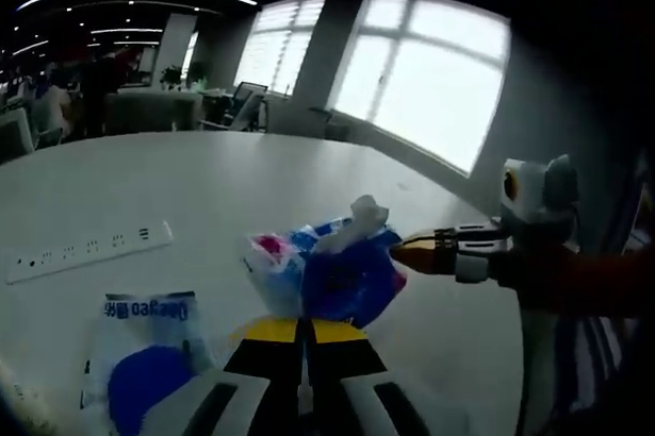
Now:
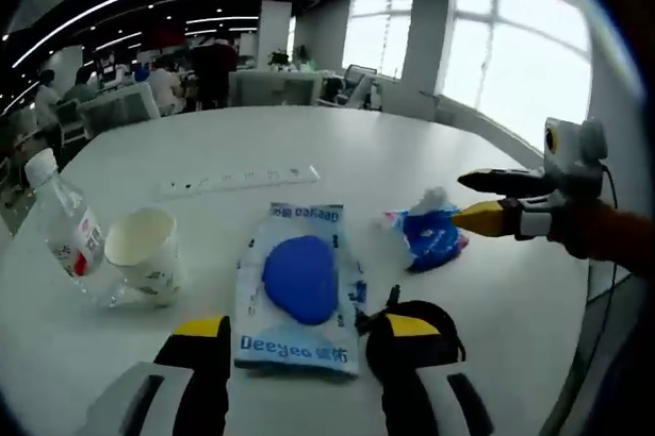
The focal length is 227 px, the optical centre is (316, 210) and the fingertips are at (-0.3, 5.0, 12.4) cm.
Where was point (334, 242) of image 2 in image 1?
[187, 351]
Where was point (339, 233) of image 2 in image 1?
[191, 335]
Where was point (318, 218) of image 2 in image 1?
[162, 316]
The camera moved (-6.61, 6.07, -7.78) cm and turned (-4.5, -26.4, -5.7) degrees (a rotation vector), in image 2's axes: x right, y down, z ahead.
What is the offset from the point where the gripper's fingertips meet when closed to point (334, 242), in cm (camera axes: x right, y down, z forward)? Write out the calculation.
Match in image 1: (187, 351)
Lens distortion: too large to triangulate
Depth ≈ 25.9 cm
Right of the camera ≈ 2.1 cm
Down from the camera ≈ 3.8 cm
From the fingertips = (right, down, depth) - fingertips = (2.1, 3.8, 25.9) - (-0.3, 5.0, 12.4) = (2.4, -1.2, 13.5) cm
If I closed now, would that point be between the fingertips? no
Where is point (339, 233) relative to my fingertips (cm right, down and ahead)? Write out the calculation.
Match in image 1: (191, 335)
Lens distortion: too large to triangulate
Depth ≈ 27.2 cm
Right of the camera = (x - centre x) × depth / focal length = (339 - 316) × 27.2 / 227 = 2.8 cm
Down from the camera = (y - centre y) × depth / focal length = (233 - 210) × 27.2 / 227 = 2.8 cm
From the fingertips = (right, down, depth) - fingertips = (2.8, 2.8, 27.2) - (-0.3, 5.0, 12.4) = (3.1, -2.2, 14.8) cm
If I closed now, would that point be between the fingertips? no
